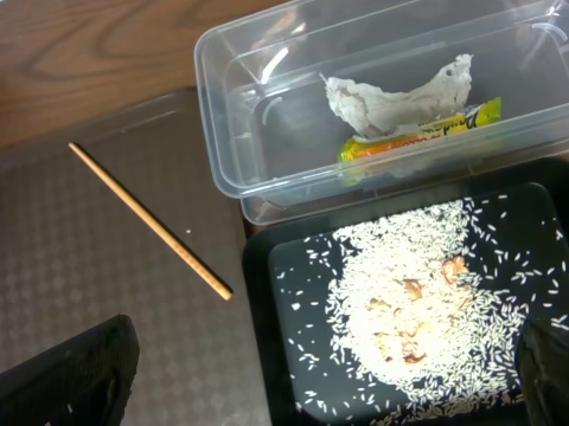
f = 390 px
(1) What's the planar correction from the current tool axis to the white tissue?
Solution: right 4.3 centimetres, then up 1.3 centimetres
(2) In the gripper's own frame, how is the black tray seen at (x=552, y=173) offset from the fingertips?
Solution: right 18.4 centimetres, then down 2.8 centimetres, then forward 22.0 centimetres
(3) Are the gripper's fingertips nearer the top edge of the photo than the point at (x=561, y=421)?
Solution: yes
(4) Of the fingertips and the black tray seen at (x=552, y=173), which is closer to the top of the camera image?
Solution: the black tray seen at (x=552, y=173)
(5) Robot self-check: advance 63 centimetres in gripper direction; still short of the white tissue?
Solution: no
